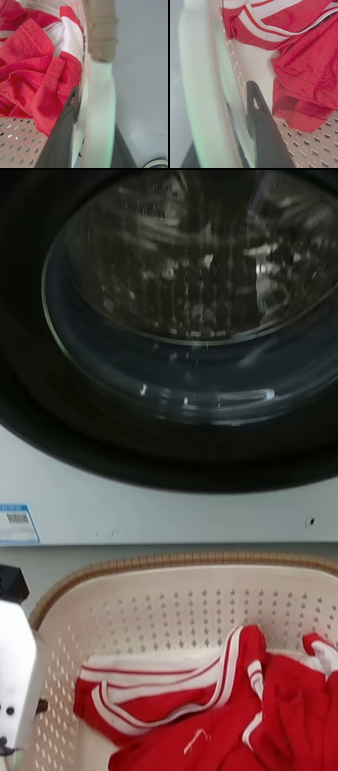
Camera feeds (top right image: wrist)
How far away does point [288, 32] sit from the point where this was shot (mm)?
240 millimetres.
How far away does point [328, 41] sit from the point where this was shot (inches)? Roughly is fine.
9 inches.
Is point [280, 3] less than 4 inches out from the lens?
No.
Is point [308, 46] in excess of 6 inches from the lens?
Yes.
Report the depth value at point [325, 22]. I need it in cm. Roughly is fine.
24 centimetres.
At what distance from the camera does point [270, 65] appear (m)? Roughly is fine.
0.27 metres.
